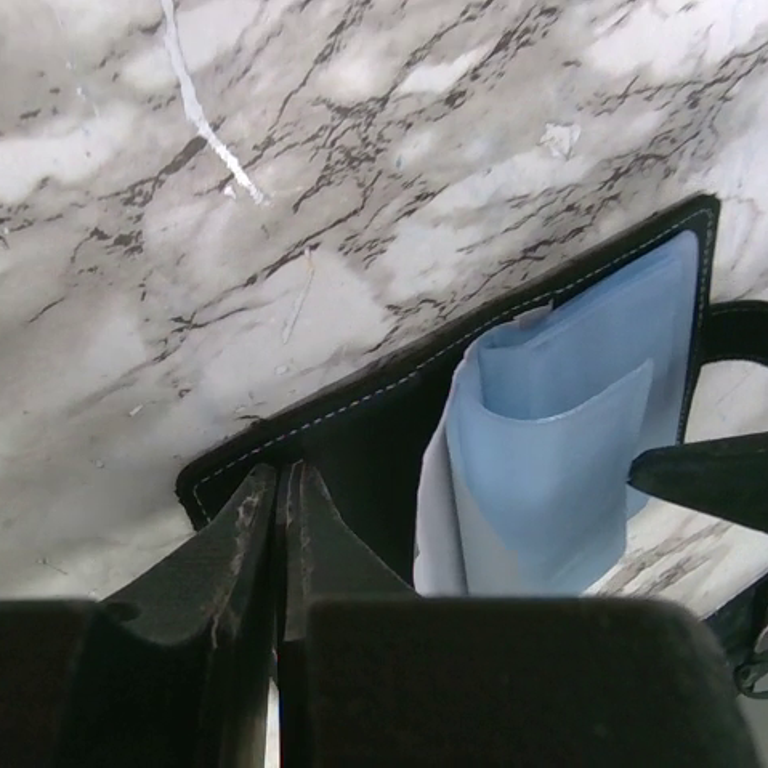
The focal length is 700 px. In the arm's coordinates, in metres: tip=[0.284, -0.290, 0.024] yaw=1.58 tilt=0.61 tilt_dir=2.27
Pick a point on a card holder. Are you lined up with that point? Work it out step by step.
Card holder: at (361, 430)
Going straight down, the gripper lands at: (269, 460)
Gap right in the image ≈ 0.021 m
Gap up in the image ≈ 0.005 m
Image right, in the arm's axes = (cos(yaw), sin(yaw)) = (cos(1.58), sin(1.58)) = (-0.009, 1.000)
Image up, in the arm's axes = (-sin(yaw), cos(yaw)) = (-1.000, -0.009)
Move = gap right × image right + gap up × image up = 0.021 × (-0.009, 1.000) + 0.005 × (-1.000, -0.009) = (-0.005, 0.021) m
Goal = tip + move = (0.284, -0.290) + (-0.005, 0.021) = (0.279, -0.269) m
Distance to move = √((-0.005)² + 0.021²) = 0.022 m
Lined up (within 0.02 m)? 0.022 ≥ 0.02, so no
